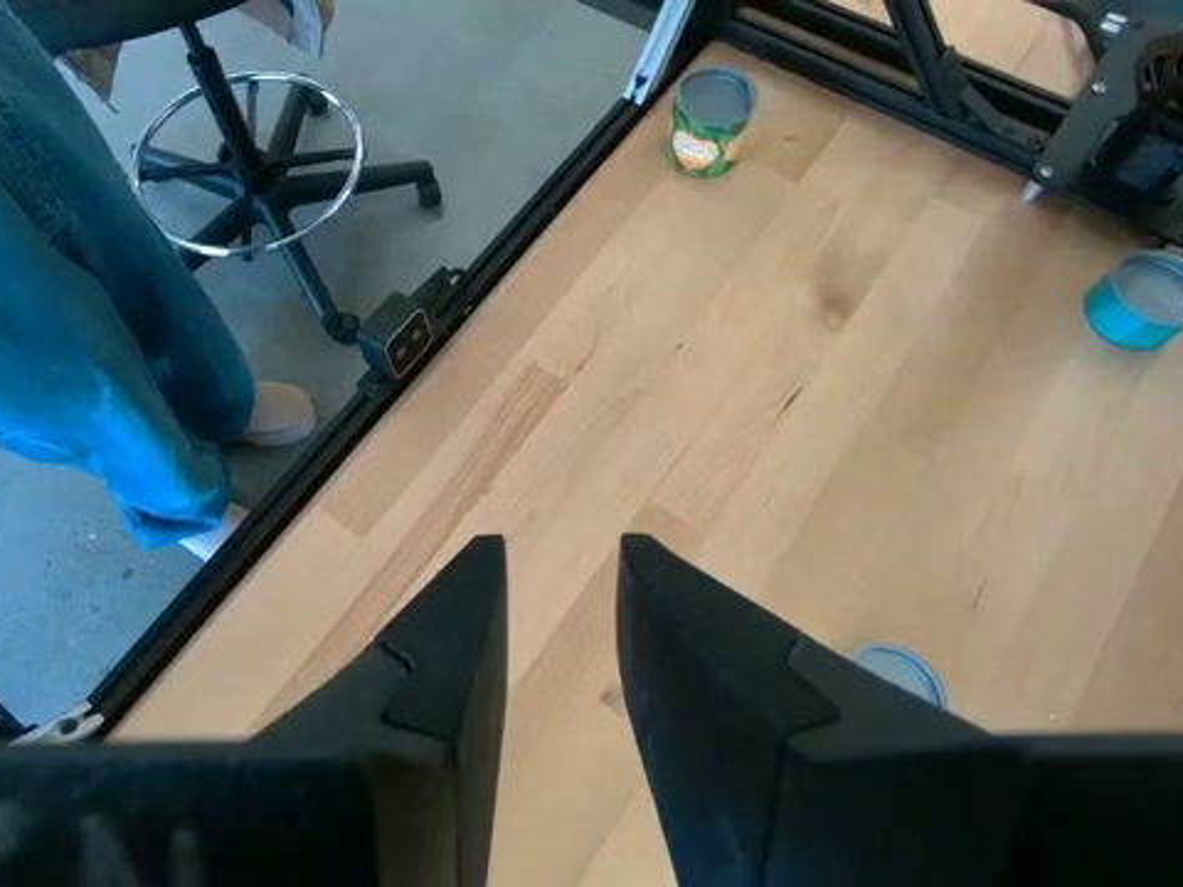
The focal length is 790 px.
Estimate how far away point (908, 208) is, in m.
0.64
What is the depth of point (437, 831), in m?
0.05
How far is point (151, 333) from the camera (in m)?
1.06
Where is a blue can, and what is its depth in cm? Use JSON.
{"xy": [1147, 299], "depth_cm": 55.4}
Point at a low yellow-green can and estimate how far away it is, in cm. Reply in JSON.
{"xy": [713, 97], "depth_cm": 62.3}
